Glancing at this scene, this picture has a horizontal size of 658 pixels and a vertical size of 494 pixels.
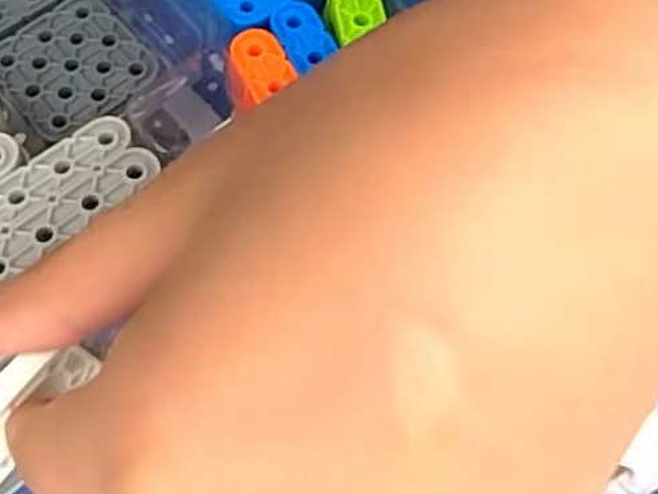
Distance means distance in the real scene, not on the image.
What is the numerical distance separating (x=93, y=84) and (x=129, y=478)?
13.7cm

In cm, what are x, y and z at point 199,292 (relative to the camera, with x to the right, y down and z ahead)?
(-1.6, 0.5, 9.2)

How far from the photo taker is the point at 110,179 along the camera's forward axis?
0.17 m

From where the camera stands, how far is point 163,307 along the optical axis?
0.306 ft

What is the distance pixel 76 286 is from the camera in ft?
0.41

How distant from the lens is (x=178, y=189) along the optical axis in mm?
116

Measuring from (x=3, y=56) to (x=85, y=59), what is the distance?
2.3cm

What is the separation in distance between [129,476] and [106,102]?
13.1 cm

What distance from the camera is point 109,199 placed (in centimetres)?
17.2

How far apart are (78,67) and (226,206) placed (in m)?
0.12

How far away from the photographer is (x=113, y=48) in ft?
0.66

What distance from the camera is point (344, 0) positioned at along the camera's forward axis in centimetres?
20.0

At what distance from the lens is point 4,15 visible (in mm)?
208

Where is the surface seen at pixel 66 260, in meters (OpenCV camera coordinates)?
(-0.045, 0.002, 0.128)

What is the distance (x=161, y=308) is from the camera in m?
0.09

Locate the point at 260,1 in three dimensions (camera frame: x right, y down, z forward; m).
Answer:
(-0.018, -0.065, 0.198)
